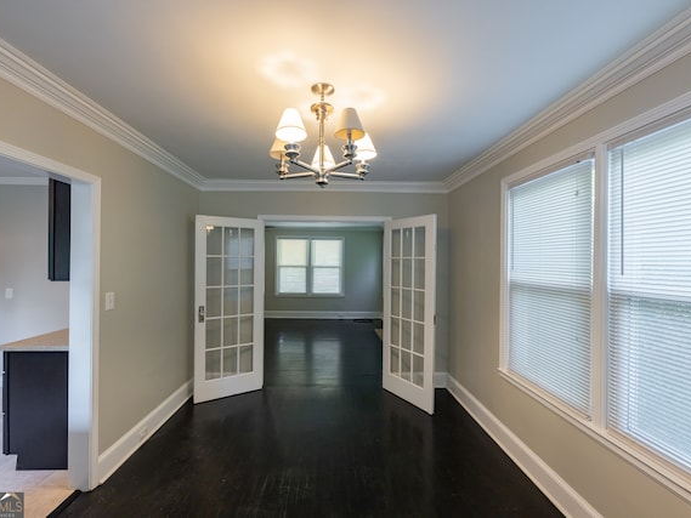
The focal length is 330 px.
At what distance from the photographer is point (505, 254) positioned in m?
2.81

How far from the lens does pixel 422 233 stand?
142 inches

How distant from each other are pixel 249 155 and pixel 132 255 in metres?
1.32

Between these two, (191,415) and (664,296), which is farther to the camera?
(191,415)

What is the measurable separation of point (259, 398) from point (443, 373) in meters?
2.23

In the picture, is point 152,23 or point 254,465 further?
point 254,465

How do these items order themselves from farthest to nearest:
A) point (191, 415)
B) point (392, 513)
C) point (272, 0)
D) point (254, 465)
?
point (191, 415) > point (254, 465) > point (392, 513) > point (272, 0)

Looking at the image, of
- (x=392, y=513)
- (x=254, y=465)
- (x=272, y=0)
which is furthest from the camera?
(x=254, y=465)

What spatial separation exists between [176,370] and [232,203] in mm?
2003

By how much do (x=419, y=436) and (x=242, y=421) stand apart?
166 cm

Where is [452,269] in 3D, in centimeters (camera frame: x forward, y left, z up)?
(395, -127, -13)

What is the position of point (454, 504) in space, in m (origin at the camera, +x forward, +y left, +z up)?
(2.10, -0.69, -1.56)

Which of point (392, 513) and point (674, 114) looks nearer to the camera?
point (674, 114)

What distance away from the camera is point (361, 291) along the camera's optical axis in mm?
8792

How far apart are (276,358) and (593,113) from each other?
4.81 m

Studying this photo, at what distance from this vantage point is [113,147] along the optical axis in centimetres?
236

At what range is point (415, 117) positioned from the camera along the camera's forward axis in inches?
87.1

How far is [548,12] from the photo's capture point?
4.25 ft

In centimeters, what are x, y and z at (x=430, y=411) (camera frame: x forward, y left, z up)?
(330, -85, -154)

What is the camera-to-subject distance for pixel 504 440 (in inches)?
107

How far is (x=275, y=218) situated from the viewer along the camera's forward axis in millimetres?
4023

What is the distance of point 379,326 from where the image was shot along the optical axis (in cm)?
772

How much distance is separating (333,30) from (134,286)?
2.40m
